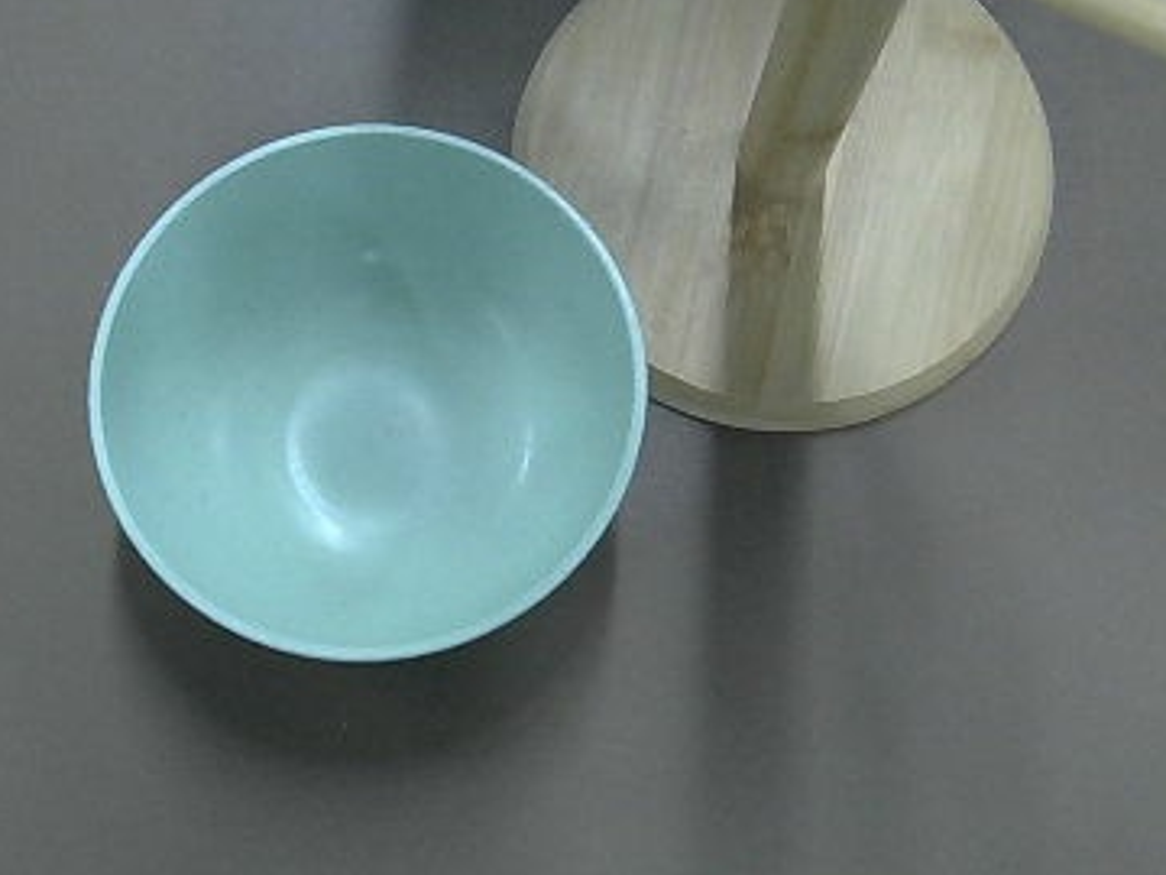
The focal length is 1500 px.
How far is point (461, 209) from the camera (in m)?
0.387
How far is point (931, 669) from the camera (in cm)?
39.7
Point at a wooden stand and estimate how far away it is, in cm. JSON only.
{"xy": [808, 163], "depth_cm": 39.1}
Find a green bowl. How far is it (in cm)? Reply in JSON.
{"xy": [367, 361], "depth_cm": 41.1}
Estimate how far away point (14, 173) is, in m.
0.441
